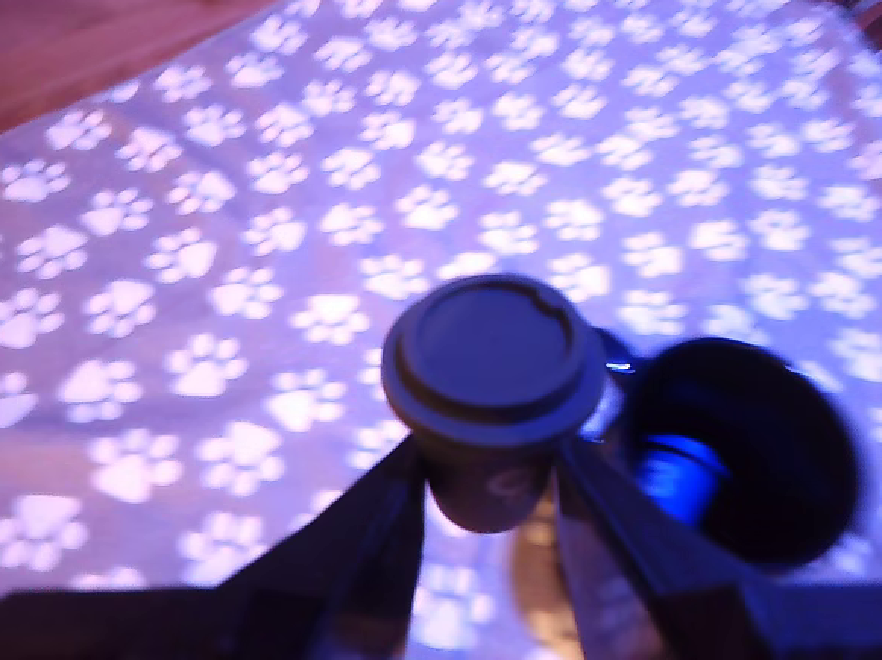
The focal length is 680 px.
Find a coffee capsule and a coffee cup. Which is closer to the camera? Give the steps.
Coffee capsule: pixel (679, 481), depth ≈ 27.1 cm
Coffee cup: pixel (492, 357), depth ≈ 10.6 cm
Comparison: 10.6 < 27.1
Closer to the camera: coffee cup
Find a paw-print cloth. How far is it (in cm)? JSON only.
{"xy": [272, 235], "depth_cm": 36.6}
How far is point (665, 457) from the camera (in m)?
0.28
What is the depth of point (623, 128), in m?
0.45
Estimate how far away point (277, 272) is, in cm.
35.2
